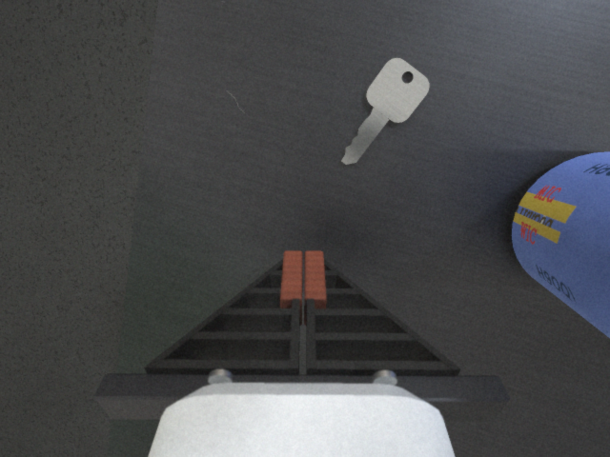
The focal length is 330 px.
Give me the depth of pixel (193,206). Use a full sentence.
Relative to the camera, pixel (193,206) sits at a depth of 148mm.
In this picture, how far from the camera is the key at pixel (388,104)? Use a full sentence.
The key at pixel (388,104) sits 121mm from the camera.
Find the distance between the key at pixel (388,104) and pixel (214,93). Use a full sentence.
The straight-line distance between the key at pixel (388,104) and pixel (214,93) is 70mm.
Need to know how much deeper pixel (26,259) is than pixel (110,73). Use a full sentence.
With pixel (110,73) set to zero depth, pixel (26,259) sits at 32mm.
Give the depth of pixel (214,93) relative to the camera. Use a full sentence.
Measured from the camera, pixel (214,93) is 134mm away.
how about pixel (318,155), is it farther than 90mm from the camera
Yes.
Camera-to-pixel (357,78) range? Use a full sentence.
The estimated depth of pixel (357,78) from the camera is 124mm.
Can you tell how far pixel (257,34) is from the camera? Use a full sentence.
The photo places pixel (257,34) at a depth of 126mm.
